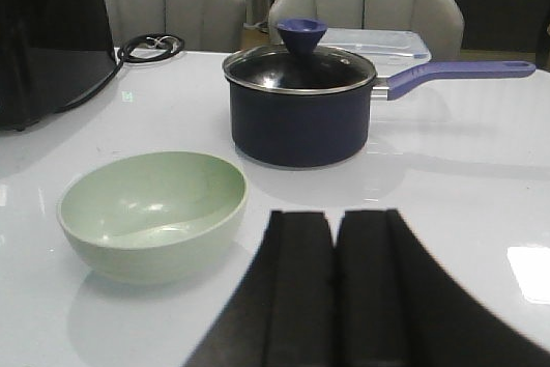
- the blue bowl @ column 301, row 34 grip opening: 0.04 meters
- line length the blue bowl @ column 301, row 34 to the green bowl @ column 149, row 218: 0.23 meters
